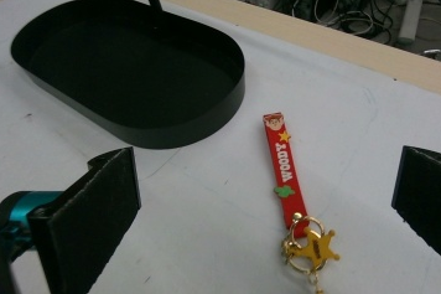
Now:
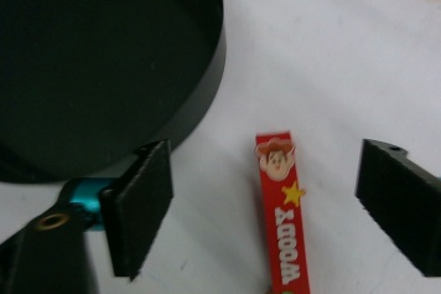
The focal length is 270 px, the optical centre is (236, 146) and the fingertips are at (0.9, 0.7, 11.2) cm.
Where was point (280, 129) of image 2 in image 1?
[276, 111]
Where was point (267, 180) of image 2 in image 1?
[270, 130]
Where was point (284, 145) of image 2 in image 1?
[277, 116]
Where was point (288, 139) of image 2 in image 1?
[279, 114]
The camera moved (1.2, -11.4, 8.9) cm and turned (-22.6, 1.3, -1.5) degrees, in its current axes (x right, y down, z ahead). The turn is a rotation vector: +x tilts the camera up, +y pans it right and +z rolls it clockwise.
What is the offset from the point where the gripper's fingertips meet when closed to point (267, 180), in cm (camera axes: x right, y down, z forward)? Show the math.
Same point in image 1: (270, 130)
Lens distortion: small
Corrected for the turn = (270, 130) rotated by (22.6, -1.3, 1.5) degrees = (269, 16)
Parallax in y = 16 - 180 = -164 px
Pixels from centre = 16 - 146 = -130 px
Depth = (focal length * move down - pixels from centre * move ahead) / parallax = (270 * (-11.4) - (-130) * 8.9) / (-164) = (-3078 - (-1157)) / (-164) = -1921 / (-164) = 11.7 cm
Right of the camera = (x - centre x) * depth / focal length = (267 - 236) * 11.7 / 270 = 1.3 cm
Down from the camera = (y - centre y) * depth / focal length = (180 - 146) * 11.7 / 270 = 1.5 cm
Offset = (right, down, depth) - fingertips = (1.3, 1.5, 11.7) - (0.9, 0.7, 11.2) = (0.4, 0.8, 0.5) cm
Between the fingers? yes
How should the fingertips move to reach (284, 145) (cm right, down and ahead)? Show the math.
Same point in image 1: (277, 116)
Lens distortion: small
Corrected for the turn = (277, 116) rotated by (22.6, -1.3, 1.5) degrees = (278, -2)
Parallax in y = -2 - 145 = -147 px
Pixels from centre = -2 - 146 = -148 px
Depth = (focal length * move down - pixels from centre * move ahead) / parallax = (270 * (-11.4) - (-148) * 8.9) / (-147) = (-3078 - (-1317.2)) / (-147) = -1760.8 / (-147) = 12.0 cm
Right of the camera = (x - centre x) * depth / focal length = (284 - 236) * 12.0 / 270 = 2.1 cm
Down from the camera = (y - centre y) * depth / focal length = (145 - 146) * 12.0 / 270 = 0.0 cm
Offset = (right, down, depth) - fingertips = (2.1, 0.0, 12.0) - (0.9, 0.7, 11.2) = (1.2, -0.7, 0.8) cm
Between the fingers? maybe
